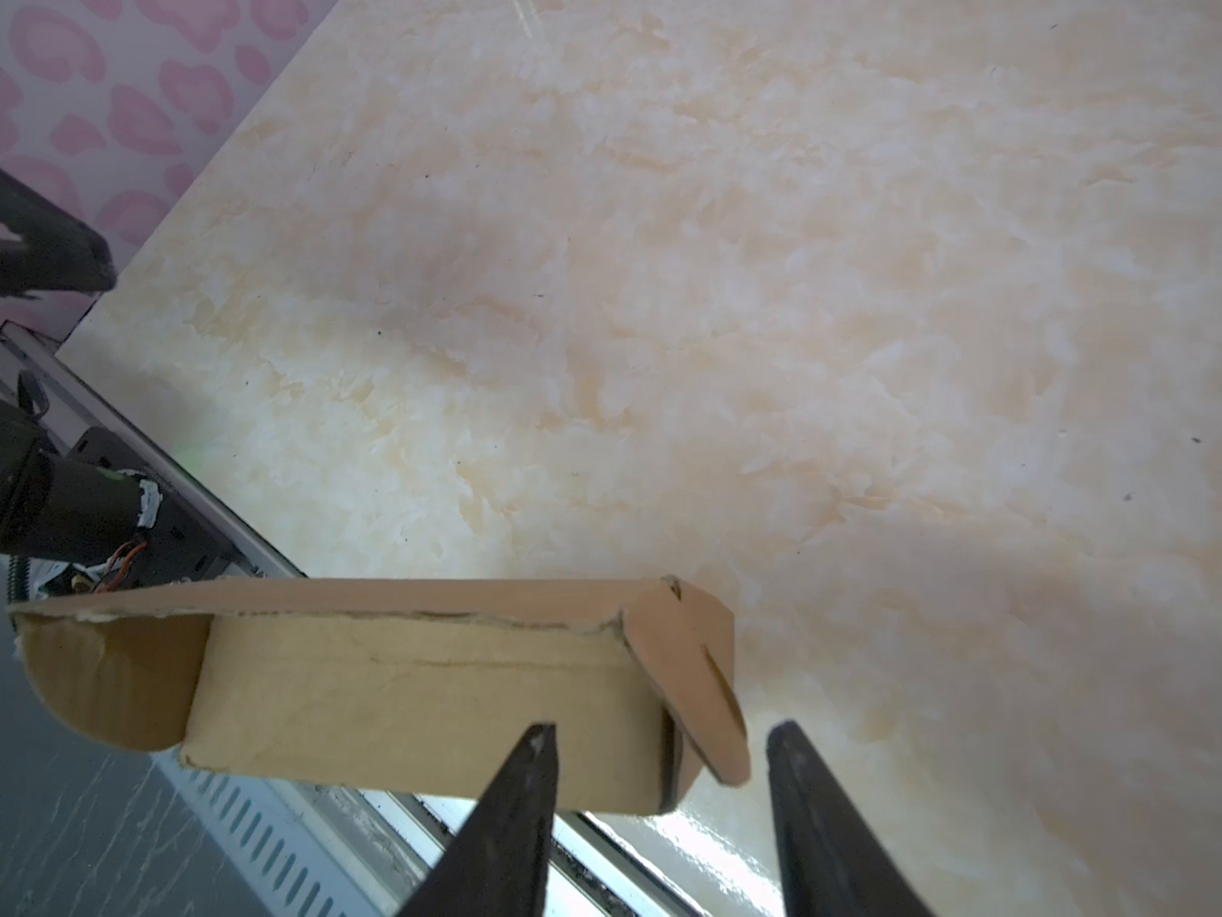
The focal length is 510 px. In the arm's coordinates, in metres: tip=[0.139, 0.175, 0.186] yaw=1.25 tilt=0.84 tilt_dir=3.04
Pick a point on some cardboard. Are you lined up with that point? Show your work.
Cardboard: at (353, 682)
Going straight down, the gripper lands at: (688, 733)
Gap right in the picture ≈ -0.097 m
Gap up in the picture ≈ 0.009 m
Picture right, in the arm's axes = (cos(yaw), sin(yaw)) = (cos(1.25), sin(1.25)) = (0.315, 0.949)
Picture up, in the arm's axes = (-sin(yaw), cos(yaw)) = (-0.949, 0.315)
Move = gap right · picture right + gap up · picture up = -0.097 · (0.315, 0.949) + 0.009 · (-0.949, 0.315) = (-0.039, -0.089) m
Goal = tip + move = (0.139, 0.175) + (-0.039, -0.089) = (0.100, 0.086) m
Distance to move = √((-0.039)² + (-0.089)²) = 0.097 m
Lined up (within 0.02 m)? 0.097 ≥ 0.02, so no
